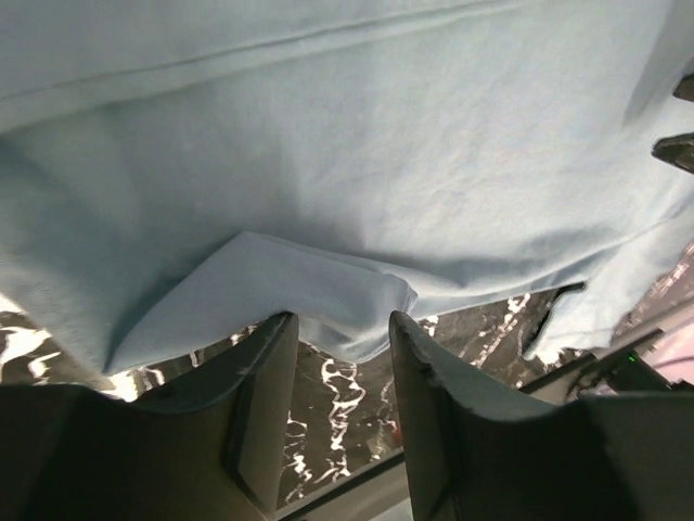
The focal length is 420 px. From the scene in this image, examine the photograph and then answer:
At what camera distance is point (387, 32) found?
0.147m

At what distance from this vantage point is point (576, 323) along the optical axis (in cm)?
43.7

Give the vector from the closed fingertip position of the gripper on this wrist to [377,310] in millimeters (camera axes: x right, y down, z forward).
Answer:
(15, 2, 43)

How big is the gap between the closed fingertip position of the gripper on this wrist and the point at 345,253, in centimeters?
6.5

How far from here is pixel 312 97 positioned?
0.150 m

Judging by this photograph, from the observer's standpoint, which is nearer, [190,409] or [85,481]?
[85,481]

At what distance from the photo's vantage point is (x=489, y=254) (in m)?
0.276

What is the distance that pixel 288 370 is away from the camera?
0.431ft

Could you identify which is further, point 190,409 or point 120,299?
point 120,299

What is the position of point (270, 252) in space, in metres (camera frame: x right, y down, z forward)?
(-0.032, -0.005, 0.173)

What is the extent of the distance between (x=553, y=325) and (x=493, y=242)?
0.184 m

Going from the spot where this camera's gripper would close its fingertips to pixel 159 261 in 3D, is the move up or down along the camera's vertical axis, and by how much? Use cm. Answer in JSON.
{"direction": "up", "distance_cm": 2.1}

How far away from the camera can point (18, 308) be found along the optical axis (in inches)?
5.78

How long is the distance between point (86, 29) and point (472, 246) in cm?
21.5

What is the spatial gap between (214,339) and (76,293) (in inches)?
2.05

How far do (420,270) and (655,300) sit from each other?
0.475m

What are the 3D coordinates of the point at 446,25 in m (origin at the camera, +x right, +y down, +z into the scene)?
(0.037, -0.090, 0.158)

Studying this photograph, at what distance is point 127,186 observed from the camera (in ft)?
0.455

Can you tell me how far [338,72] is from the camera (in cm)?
14.9

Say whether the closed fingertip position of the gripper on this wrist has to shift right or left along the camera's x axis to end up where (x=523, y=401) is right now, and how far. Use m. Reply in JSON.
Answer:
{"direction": "right", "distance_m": 0.032}

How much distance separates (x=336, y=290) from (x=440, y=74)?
0.324 ft

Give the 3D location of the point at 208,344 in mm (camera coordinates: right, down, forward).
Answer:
(-57, 33, 172)

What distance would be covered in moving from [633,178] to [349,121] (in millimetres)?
254

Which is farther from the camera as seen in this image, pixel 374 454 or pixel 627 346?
pixel 627 346

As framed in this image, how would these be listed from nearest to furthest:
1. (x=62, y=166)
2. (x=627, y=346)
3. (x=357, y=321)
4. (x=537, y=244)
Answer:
(x=62, y=166)
(x=357, y=321)
(x=537, y=244)
(x=627, y=346)

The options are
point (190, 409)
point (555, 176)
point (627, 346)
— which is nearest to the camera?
point (190, 409)

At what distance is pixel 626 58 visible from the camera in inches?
8.69
